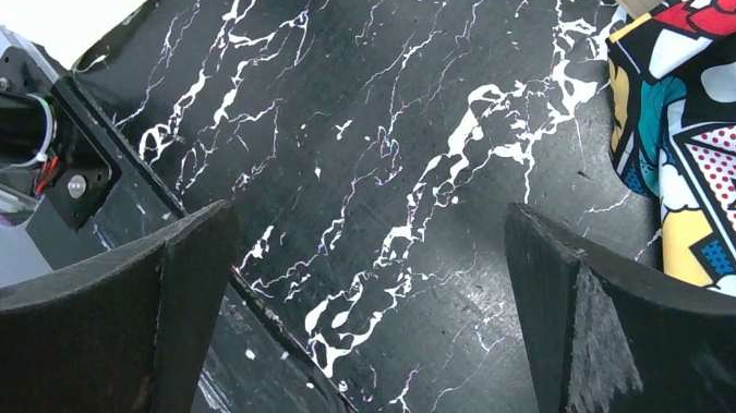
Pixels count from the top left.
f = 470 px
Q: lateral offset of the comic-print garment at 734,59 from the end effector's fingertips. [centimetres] Right by 15.8cm
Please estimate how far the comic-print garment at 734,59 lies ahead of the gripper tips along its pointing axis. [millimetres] 79mm
